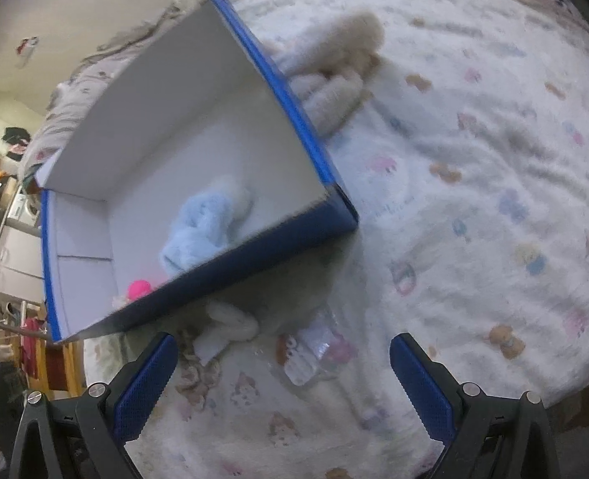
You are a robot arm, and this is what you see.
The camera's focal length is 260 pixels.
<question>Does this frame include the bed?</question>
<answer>yes</answer>
